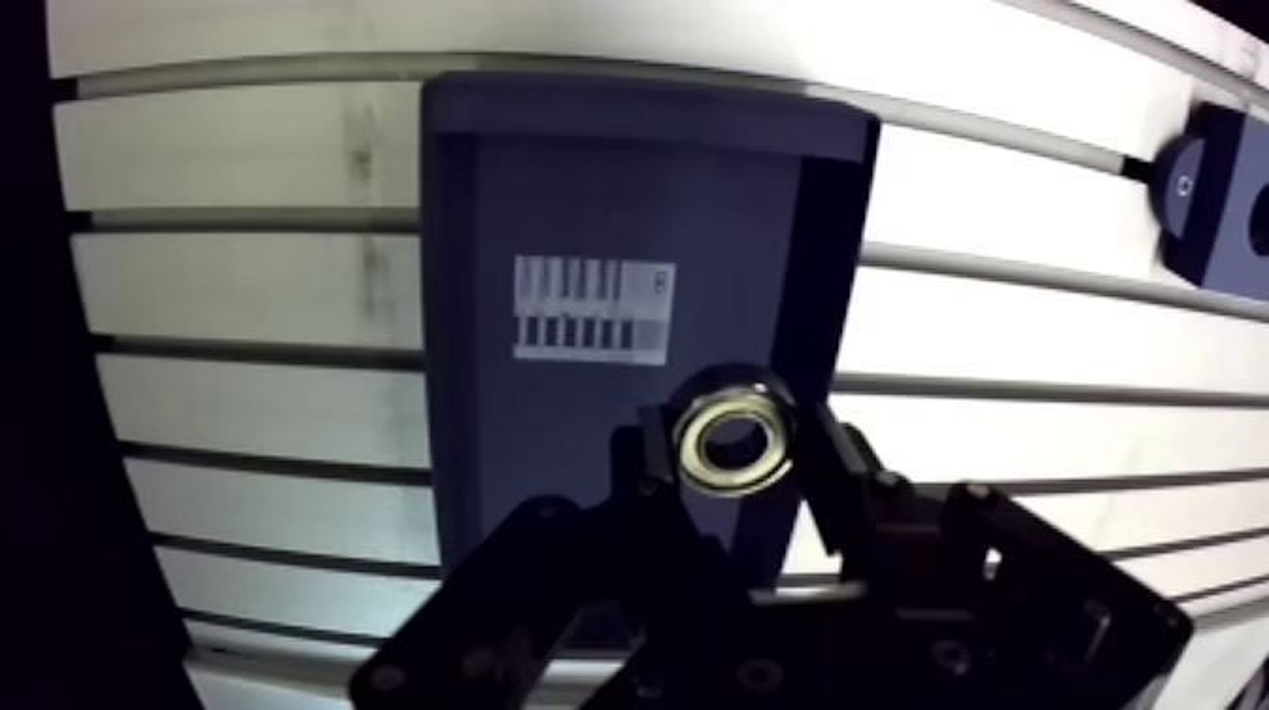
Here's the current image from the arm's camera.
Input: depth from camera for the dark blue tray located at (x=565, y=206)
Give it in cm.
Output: 21.6 centimeters
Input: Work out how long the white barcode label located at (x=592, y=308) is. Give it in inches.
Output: 2.0 inches
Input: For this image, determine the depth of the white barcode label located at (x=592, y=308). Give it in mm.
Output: 232 millimeters
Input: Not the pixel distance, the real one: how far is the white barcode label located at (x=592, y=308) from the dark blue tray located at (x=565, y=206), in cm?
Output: 3.5 centimeters
